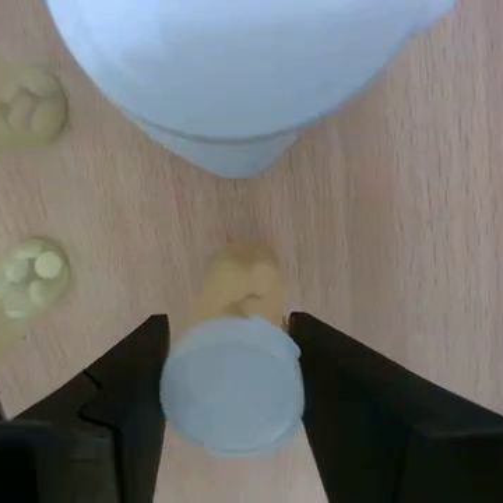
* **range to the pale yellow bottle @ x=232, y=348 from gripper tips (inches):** 1.2
